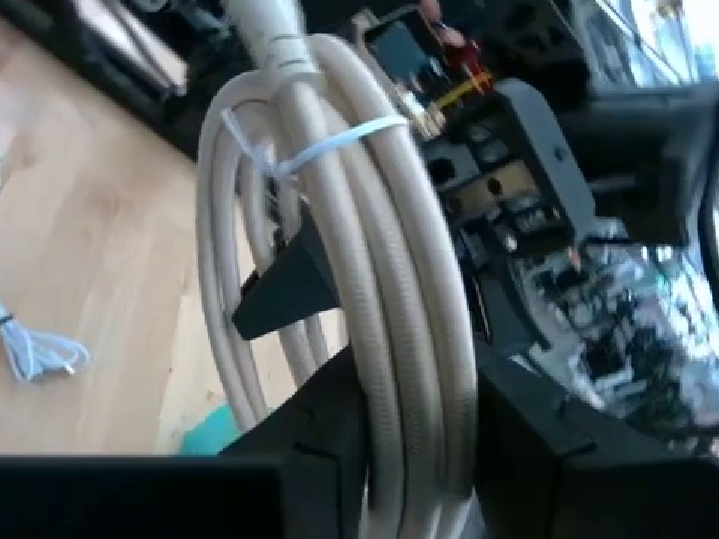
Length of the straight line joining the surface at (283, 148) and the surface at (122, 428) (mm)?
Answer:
403 mm
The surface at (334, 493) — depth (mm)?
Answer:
57 mm
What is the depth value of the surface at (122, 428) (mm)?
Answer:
412 mm
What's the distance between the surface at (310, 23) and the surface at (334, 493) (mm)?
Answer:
539 mm
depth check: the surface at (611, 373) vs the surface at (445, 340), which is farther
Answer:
the surface at (611, 373)
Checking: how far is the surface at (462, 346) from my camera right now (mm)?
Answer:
84 mm
